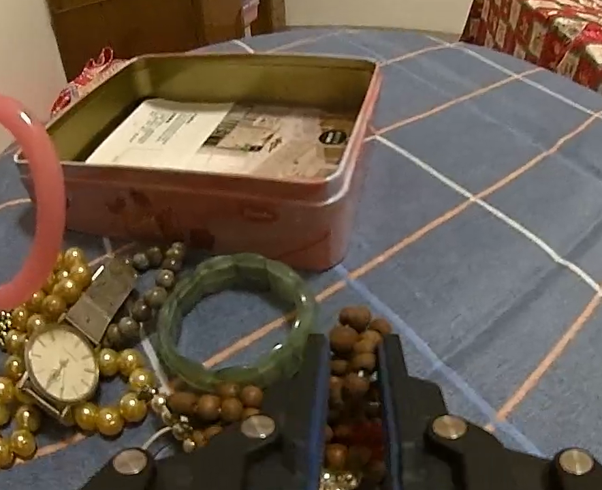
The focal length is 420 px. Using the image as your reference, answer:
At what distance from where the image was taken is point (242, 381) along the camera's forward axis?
14.1 centimetres

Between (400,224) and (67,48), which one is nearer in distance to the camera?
(400,224)

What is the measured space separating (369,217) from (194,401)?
13.5cm

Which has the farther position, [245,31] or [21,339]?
[245,31]

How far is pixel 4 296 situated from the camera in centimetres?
12.6

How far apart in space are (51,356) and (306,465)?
0.117m

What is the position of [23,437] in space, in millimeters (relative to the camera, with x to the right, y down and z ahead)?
(-114, 76, 127)

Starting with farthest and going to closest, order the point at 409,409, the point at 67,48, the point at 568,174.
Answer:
the point at 67,48 > the point at 568,174 > the point at 409,409

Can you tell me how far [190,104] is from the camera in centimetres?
32.5

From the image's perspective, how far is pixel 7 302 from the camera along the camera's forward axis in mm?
126

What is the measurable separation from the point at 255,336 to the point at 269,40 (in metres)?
0.358

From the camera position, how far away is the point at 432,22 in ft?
6.673

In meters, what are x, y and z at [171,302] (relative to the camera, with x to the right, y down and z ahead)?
(-0.054, 0.024, 0.166)

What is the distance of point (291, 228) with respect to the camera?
0.179m

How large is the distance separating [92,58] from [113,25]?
0.124 meters

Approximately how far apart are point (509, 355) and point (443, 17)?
2374 mm

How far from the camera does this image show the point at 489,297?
17.4 cm

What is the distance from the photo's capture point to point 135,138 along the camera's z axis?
0.968 feet

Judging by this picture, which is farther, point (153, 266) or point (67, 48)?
point (67, 48)

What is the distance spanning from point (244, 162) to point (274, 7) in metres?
1.922

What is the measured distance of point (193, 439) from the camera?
4.90 inches

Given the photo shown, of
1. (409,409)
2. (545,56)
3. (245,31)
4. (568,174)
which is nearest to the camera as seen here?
(409,409)

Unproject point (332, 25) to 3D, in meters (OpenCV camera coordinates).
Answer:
(0.154, -1.251, 2.150)
